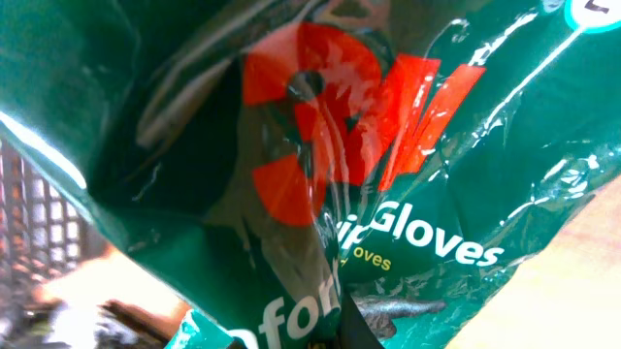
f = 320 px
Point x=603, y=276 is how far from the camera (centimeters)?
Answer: 21.9 cm.
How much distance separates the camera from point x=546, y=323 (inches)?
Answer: 9.4 in.
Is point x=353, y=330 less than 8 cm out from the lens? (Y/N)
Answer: Y.
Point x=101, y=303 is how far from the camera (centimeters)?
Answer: 54.3 cm.
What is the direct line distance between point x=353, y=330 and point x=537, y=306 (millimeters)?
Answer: 257 mm.
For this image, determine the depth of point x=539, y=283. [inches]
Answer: 9.4 in.
